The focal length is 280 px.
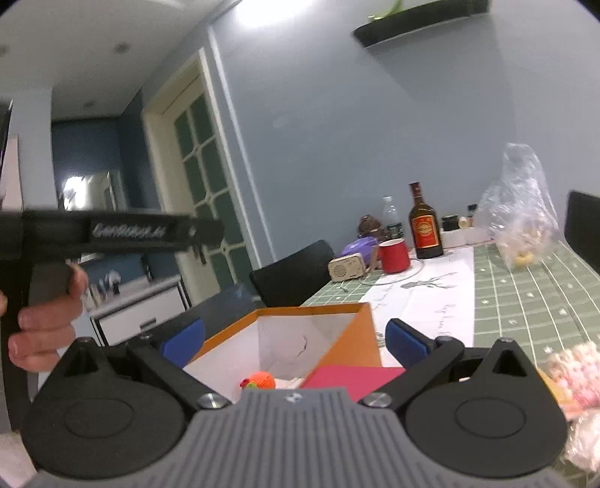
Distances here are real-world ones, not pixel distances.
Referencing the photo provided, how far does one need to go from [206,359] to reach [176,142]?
1.91 meters

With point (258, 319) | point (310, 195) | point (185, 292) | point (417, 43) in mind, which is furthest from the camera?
point (185, 292)

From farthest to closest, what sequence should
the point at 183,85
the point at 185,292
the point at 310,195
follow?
the point at 185,292 → the point at 183,85 → the point at 310,195

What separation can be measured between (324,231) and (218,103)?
0.92 m

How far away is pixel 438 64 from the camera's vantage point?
76.1 cm

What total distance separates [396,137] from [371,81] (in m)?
0.25

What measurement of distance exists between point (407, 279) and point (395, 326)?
64.6 centimetres

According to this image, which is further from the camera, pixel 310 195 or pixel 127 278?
pixel 127 278

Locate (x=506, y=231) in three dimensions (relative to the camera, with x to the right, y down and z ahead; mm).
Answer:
(486, -51, 517)

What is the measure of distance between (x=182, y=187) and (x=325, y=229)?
4.001 feet

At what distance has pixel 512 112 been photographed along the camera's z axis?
669 mm

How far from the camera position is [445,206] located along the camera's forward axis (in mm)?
912

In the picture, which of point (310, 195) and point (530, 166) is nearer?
point (530, 166)

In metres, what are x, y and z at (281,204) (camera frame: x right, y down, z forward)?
(-0.067, -0.228, 1.313)

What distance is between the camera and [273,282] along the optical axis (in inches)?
32.56

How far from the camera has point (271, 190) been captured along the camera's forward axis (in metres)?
1.32

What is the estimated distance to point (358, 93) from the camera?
37.99 inches

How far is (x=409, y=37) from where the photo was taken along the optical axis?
0.78 metres

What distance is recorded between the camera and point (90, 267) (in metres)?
1.77

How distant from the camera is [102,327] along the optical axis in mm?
1406

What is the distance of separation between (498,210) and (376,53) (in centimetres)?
77.5

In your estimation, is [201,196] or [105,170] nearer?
[201,196]

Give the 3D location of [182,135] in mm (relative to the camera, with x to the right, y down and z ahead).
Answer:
(-823, -845, 1789)
